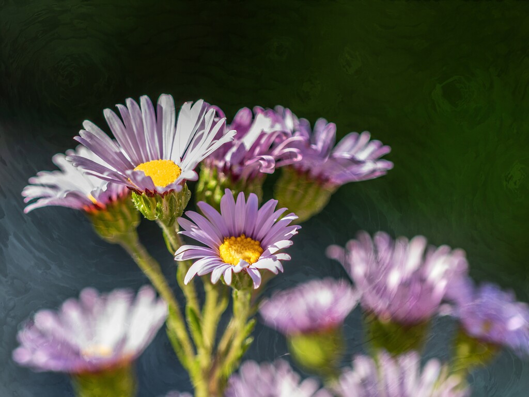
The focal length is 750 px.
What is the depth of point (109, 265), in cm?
16.8
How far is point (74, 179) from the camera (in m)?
0.155
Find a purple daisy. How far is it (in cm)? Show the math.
Position in the image: (153, 145)
Edge pixels: (67, 159), (232, 130)
Span in the image = √((232 − 67)² + (159 − 130)²) = 168 px
Physical span ≈ 3.2 cm
Depth = focal length × physical span ÷ span in the image = 750 × 3.2 ÷ 168 = 14.3 cm
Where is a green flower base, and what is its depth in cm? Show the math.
Position in the image: (222, 183)
Edge pixels: (196, 187), (262, 186)
Span in the image = √((262 − 196)² + (187 − 186)²) = 66 px
Physical span ≈ 1.3 cm
Depth = focal length × physical span ÷ span in the image = 750 × 1.3 ÷ 66 = 14.8 cm
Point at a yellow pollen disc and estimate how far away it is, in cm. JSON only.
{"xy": [160, 171], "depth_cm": 13.9}
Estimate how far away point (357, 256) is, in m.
0.171
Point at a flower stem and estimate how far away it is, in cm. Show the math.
Position in the image: (164, 293)
Edge pixels: (131, 232), (192, 356)
Span in the image = √((192 − 131)² + (356 − 232)²) = 138 px
Physical span ≈ 2.9 cm
Depth = focal length × physical span ÷ span in the image = 750 × 2.9 ÷ 138 = 15.8 cm
